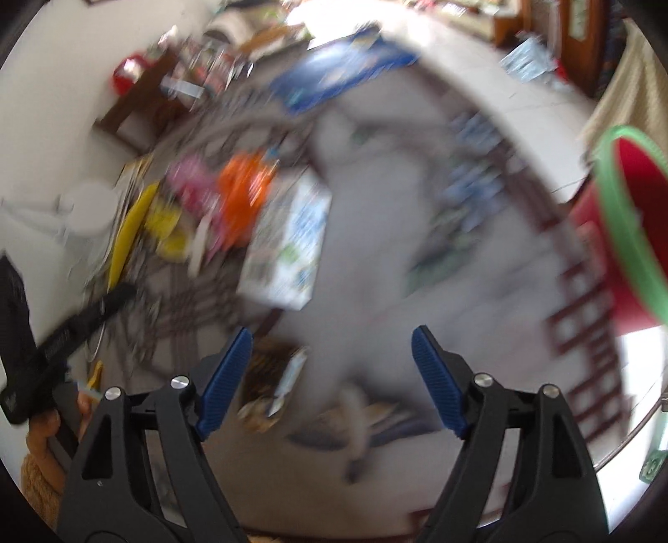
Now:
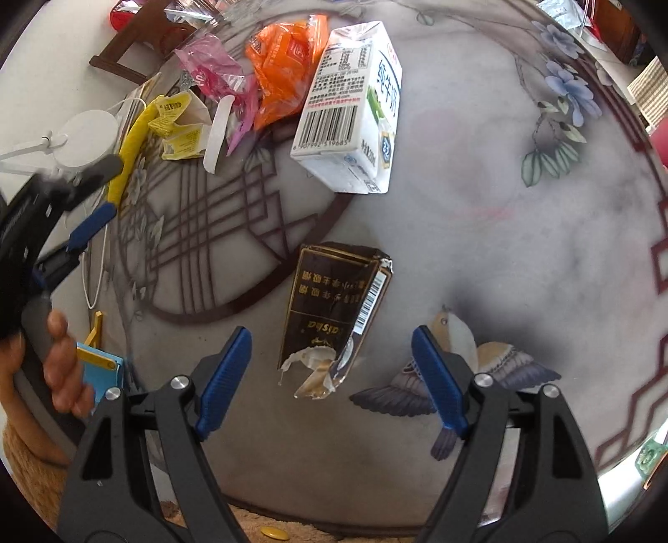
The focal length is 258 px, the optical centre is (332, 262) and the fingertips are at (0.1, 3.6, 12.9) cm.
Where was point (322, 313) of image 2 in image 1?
[263, 381]
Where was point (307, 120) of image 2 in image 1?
[250, 261]
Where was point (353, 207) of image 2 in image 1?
[285, 315]
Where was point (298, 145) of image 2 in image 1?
[246, 277]
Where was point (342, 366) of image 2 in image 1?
[272, 414]
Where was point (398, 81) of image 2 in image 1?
[324, 212]
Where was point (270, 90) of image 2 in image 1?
[233, 221]
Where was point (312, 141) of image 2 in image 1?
[253, 276]
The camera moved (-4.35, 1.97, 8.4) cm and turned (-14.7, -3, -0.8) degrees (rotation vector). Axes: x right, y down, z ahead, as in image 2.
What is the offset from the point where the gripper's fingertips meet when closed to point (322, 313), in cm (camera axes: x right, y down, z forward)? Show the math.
In image 1: (263, 381)
Lens distortion: too large to triangulate
Estimated depth ≈ 13.7 cm
Right of the camera = (x − centre x) × depth ÷ focal length = (322 − 332) × 13.7 ÷ 258 = -0.5 cm
Down from the camera = (y − centre y) × depth ÷ focal length = (313 − 262) × 13.7 ÷ 258 = 2.7 cm
Offset = (right, down, depth) − fingertips = (-0.5, 2.7, 13.7) − (0.1, 3.6, 12.9) = (-0.6, -0.9, 0.8) cm
Between the fingers? maybe
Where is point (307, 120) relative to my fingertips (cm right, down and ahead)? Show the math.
In image 1: (250, 261)
Lens distortion: too large to triangulate
Estimated depth ≈ 11.7 cm
Right of the camera ≈ -1.3 cm
Down from the camera ≈ -7.3 cm
Offset = (right, down, depth) − fingertips = (-1.3, -7.3, 11.7) − (0.1, 3.6, 12.9) = (-1.4, -10.9, -1.2) cm
Between the fingers? no
